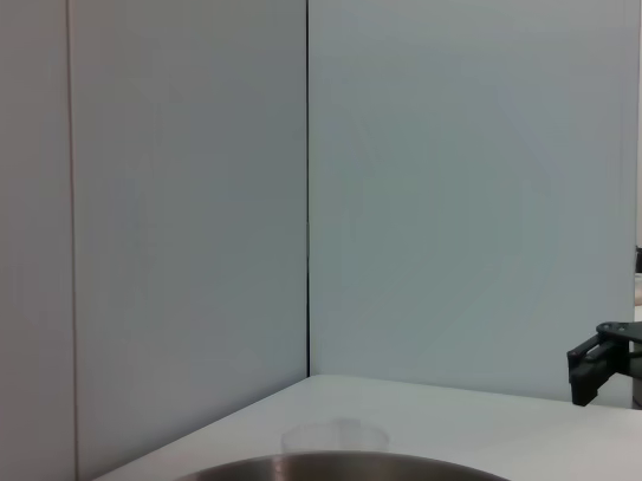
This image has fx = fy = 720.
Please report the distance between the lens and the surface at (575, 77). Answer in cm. The surface at (575, 77) sits about 79.4 centimeters away.
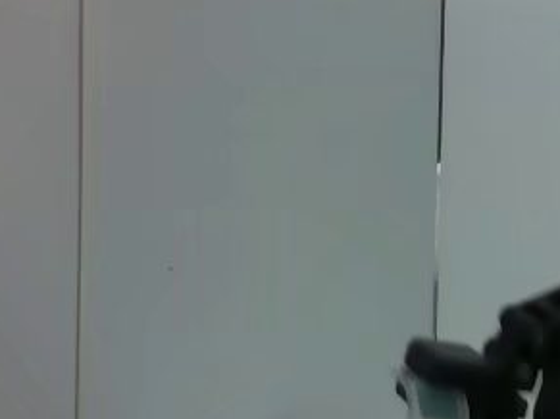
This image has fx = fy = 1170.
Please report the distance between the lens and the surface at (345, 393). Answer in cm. The surface at (345, 393) sits about 85.7 centimeters away.
